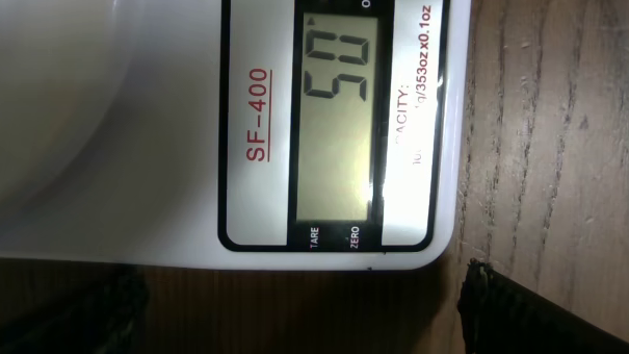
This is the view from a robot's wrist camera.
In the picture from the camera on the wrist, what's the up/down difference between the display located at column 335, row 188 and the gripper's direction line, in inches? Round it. 1 in up
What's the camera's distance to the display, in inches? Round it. approximately 3 in
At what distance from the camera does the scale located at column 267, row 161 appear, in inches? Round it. approximately 3 in
